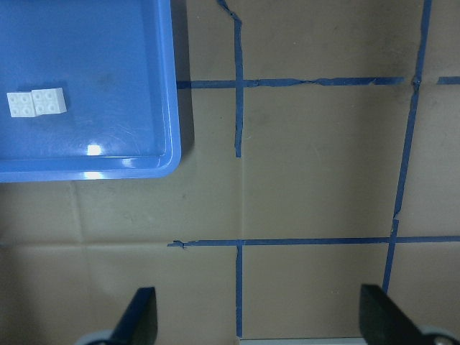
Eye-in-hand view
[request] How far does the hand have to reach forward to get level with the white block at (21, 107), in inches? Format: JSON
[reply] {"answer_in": 11.5}
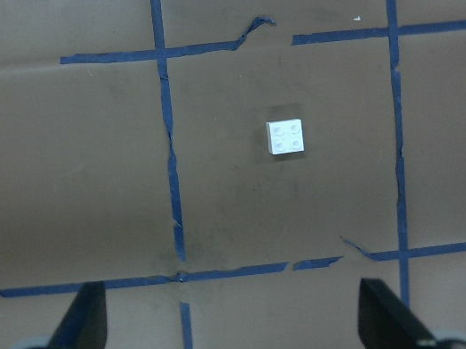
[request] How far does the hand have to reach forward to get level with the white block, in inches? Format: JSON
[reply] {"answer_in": 10.2}
